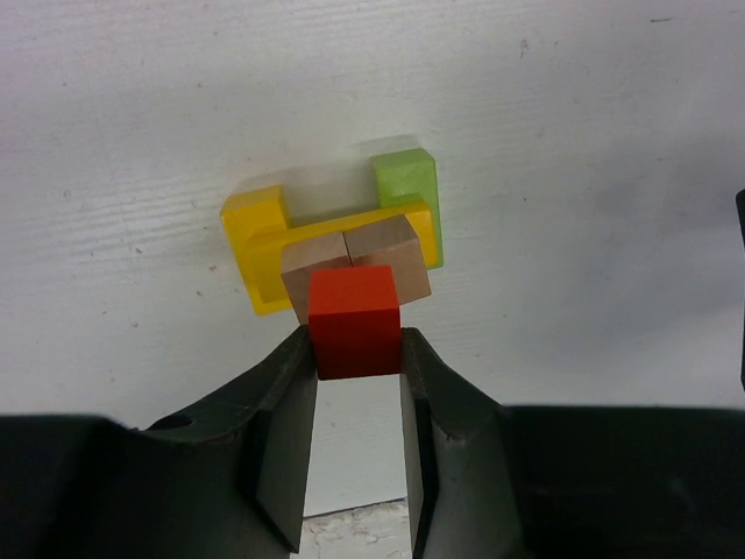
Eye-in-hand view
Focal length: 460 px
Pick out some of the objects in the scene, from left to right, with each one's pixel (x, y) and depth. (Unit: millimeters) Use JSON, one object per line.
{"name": "yellow block", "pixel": [256, 225], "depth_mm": 186}
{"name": "brown wooden cube", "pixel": [328, 250], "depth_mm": 165}
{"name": "brown wooden cube", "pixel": [394, 242], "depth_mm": 161}
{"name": "green block", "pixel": [406, 176], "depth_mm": 187}

